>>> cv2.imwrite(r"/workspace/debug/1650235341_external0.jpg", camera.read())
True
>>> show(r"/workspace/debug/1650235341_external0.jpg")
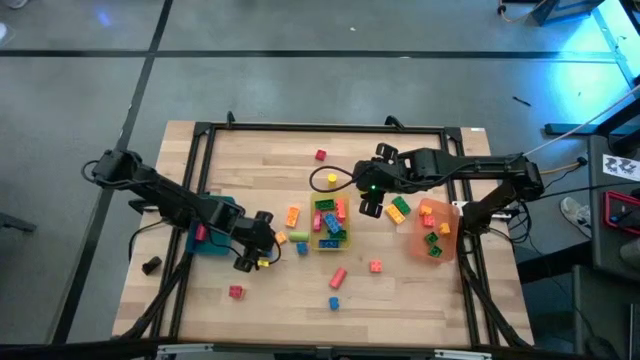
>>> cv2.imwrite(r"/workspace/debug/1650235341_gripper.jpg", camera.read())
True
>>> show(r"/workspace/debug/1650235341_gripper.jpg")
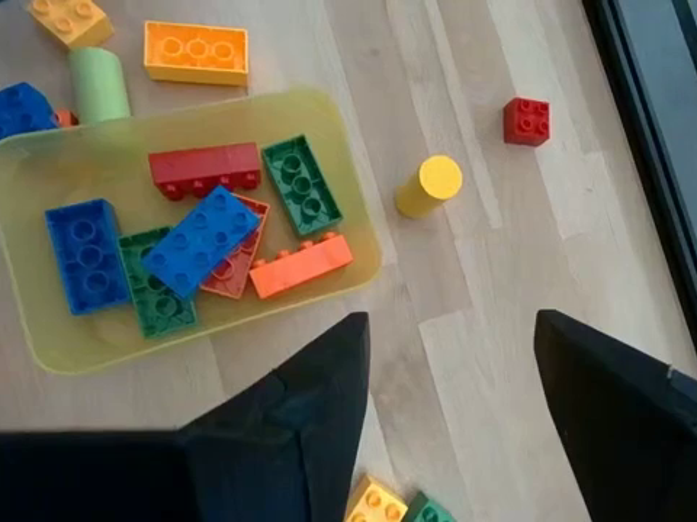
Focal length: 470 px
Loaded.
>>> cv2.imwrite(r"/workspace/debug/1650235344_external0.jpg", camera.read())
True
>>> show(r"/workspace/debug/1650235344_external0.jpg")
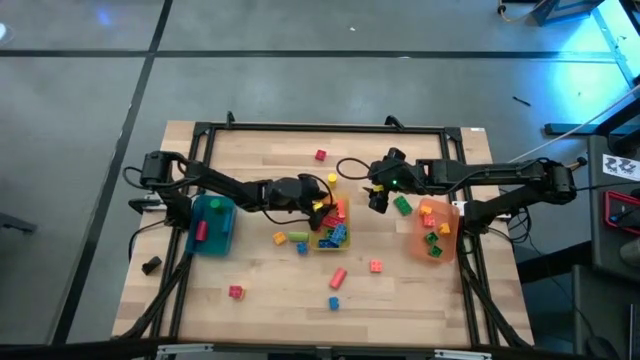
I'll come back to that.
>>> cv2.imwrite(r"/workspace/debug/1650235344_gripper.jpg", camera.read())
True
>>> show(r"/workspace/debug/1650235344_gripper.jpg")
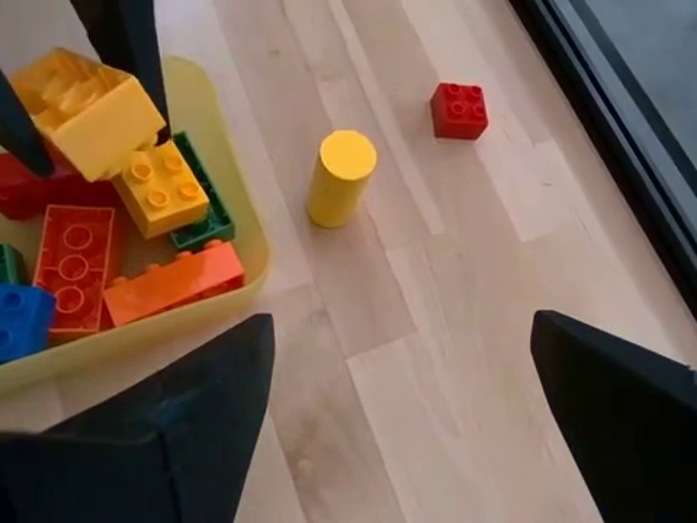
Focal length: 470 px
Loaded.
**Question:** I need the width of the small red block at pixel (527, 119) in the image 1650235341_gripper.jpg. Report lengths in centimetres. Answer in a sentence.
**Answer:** For the small red block at pixel (527, 119) in the image 1650235341_gripper.jpg, the width is 3.7 cm.

